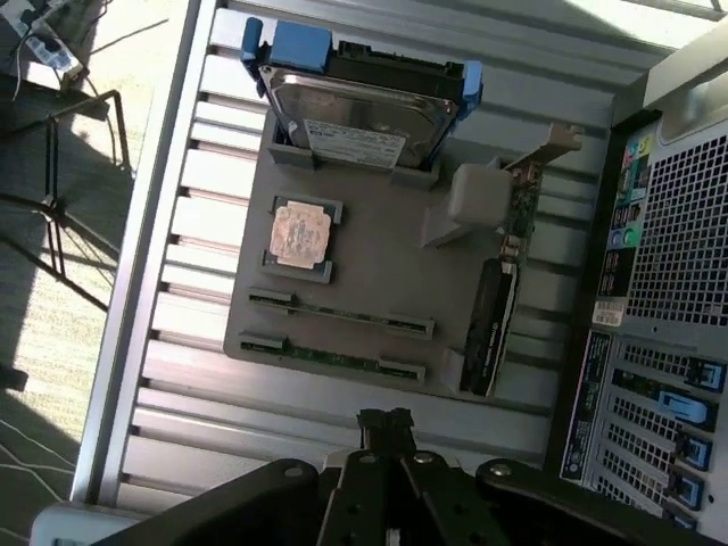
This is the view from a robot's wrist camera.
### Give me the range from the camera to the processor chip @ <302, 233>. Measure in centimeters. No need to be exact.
35 cm.

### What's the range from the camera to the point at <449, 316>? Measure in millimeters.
360 mm.

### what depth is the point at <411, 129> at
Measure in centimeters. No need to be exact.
25 cm.

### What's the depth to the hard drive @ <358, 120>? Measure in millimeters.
250 mm.

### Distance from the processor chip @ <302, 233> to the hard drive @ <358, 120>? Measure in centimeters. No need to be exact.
12 cm.

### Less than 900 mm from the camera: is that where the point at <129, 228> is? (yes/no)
Yes.

